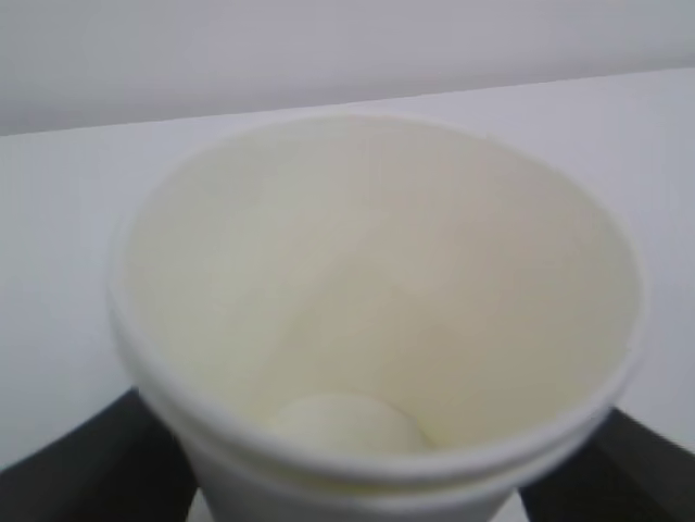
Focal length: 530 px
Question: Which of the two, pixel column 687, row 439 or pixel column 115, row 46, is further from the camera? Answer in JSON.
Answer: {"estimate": "pixel column 115, row 46"}

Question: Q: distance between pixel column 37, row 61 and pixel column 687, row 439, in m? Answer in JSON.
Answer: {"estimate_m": 0.316}

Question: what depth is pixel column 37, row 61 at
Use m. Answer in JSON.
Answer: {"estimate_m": 0.270}

